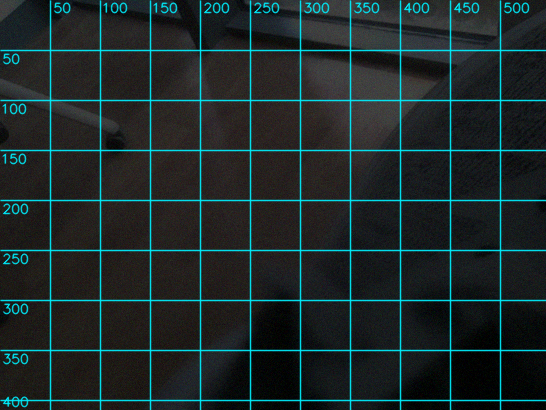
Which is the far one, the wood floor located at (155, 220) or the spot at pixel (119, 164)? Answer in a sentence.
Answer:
Of the wood floor located at (155, 220) and the spot at pixel (119, 164), the more remote from the camera is the spot at pixel (119, 164).
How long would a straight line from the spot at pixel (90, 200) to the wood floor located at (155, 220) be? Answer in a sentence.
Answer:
The 3D distance between the spot at pixel (90, 200) and the wood floor located at (155, 220) comes to 22 cm.
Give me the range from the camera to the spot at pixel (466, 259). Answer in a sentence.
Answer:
Along the camera's viewing axis, the spot at pixel (466, 259) is 8 cm out.
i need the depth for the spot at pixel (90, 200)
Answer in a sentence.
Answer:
In this image, the depth of the spot at pixel (90, 200) is roughly 117 cm.
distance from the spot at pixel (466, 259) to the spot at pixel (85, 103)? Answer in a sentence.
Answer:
The 3D distance between the spot at pixel (466, 259) and the spot at pixel (85, 103) comes to 154 cm.
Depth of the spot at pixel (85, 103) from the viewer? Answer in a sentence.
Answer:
In camera coordinates, the spot at pixel (85, 103) has a depth of 146 cm.
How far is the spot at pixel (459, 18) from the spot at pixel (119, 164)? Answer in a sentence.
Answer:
distance from the spot at pixel (459, 18) to the spot at pixel (119, 164) is roughly 87 cm
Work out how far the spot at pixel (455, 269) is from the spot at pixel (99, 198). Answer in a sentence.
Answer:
The distance separating the spot at pixel (455, 269) and the spot at pixel (99, 198) is roughly 118 cm.
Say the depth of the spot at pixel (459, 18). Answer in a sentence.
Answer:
The spot at pixel (459, 18) sits 114 cm from the camera.
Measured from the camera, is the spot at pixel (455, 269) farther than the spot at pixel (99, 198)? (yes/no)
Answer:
no
